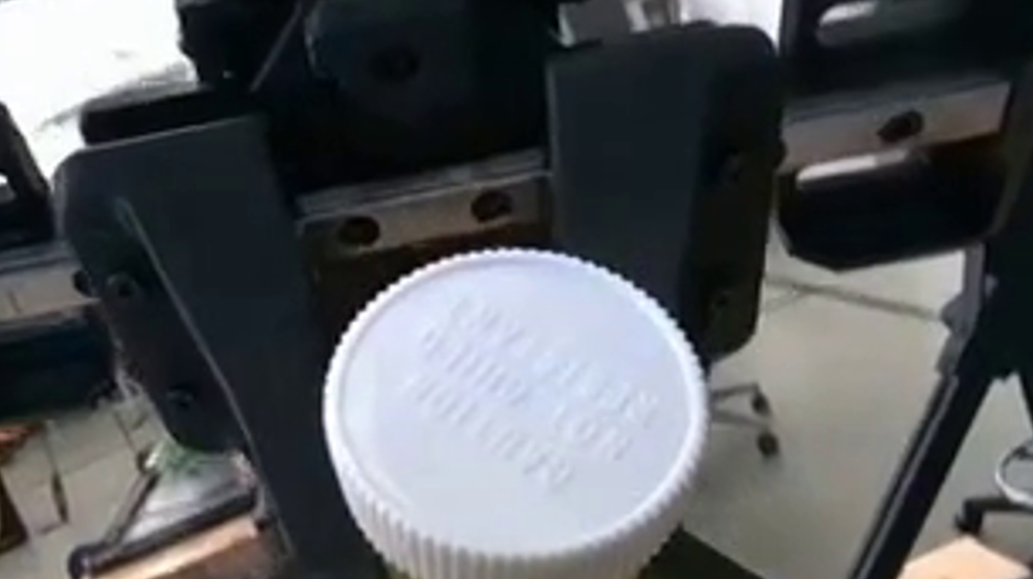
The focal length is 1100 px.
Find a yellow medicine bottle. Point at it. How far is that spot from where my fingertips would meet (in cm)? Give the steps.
Where the fingertips would meet: at (522, 566), depth ≈ 11.0 cm
Yellow medicine bottle: at (516, 394), depth ≈ 7.8 cm
Ahead = object depth - fingertip depth = 7.8 - 11.0 = -3.2 cm
Right of the fingertips ≈ -0.3 cm
Down from the fingertips ≈ -1.8 cm
Total distance = √(ahead² + right² + down²) = √((-3.2)² + (-0.3)² + (-1.8)²) = 3.7 cm
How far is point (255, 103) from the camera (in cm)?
15.8
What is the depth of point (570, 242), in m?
0.146
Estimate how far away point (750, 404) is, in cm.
369.0
